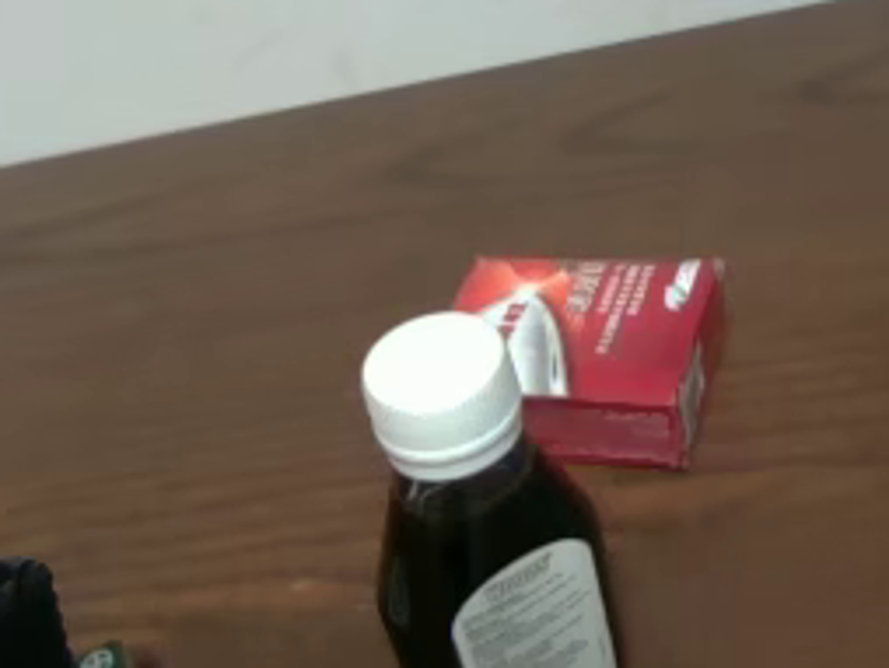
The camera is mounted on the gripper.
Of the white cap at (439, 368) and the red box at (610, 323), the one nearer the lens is the white cap.
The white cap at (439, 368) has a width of 0.029 m.
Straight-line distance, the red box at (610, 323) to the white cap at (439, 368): 0.134 m.
